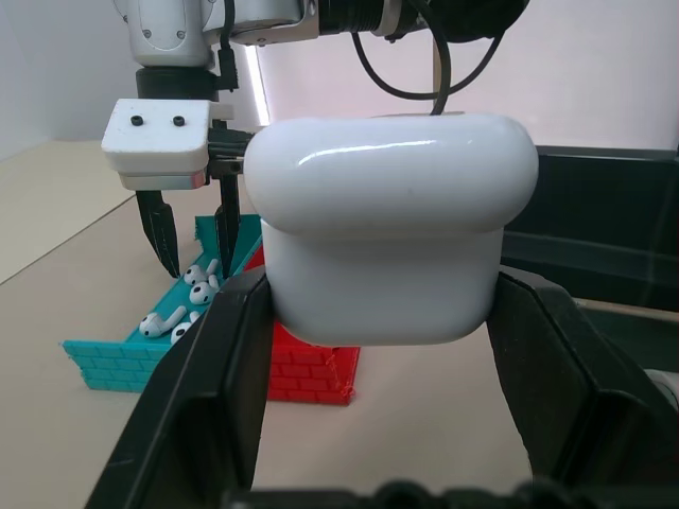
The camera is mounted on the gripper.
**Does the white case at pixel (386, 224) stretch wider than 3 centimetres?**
Yes.

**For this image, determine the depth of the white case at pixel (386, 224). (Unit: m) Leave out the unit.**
0.071

